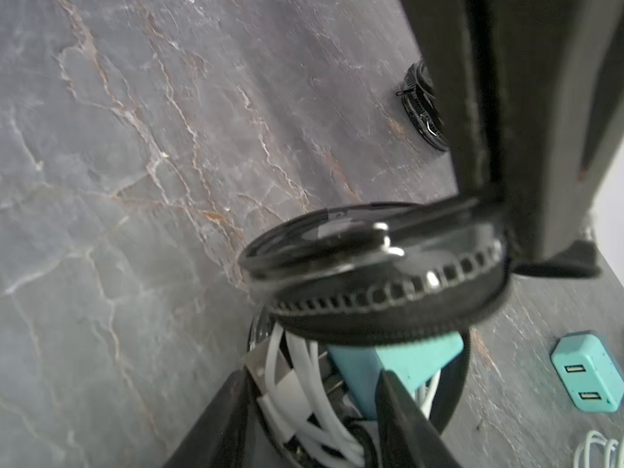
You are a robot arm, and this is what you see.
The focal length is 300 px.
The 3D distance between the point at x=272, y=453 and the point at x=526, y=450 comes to 0.166m.
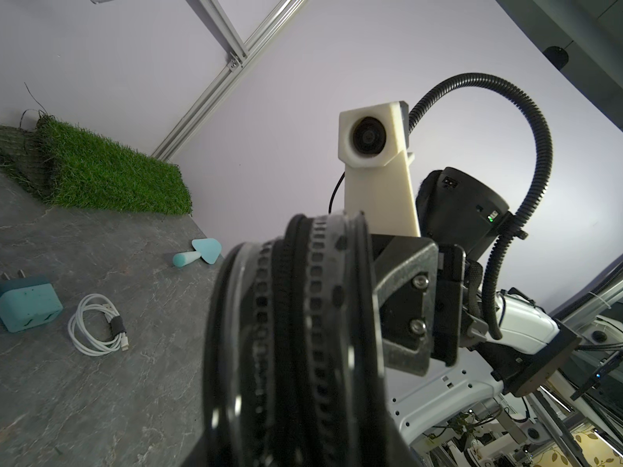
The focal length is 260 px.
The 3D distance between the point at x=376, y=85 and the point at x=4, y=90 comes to 0.754m.
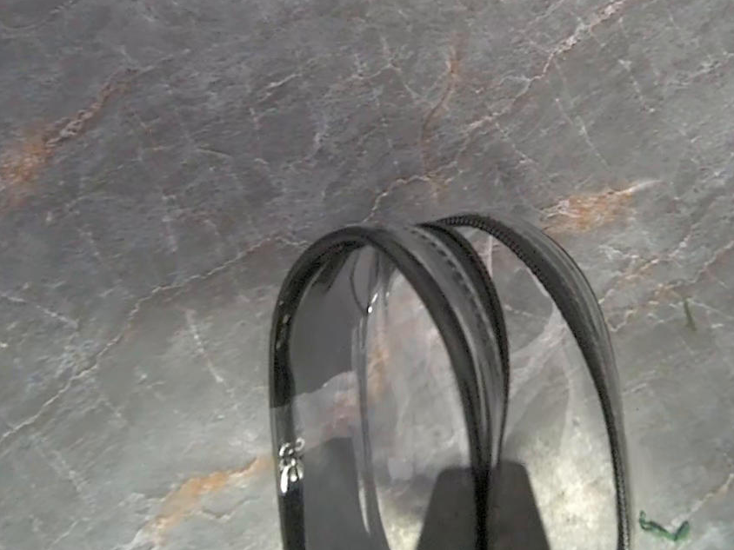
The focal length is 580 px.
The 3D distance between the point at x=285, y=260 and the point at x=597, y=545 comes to 0.127m.
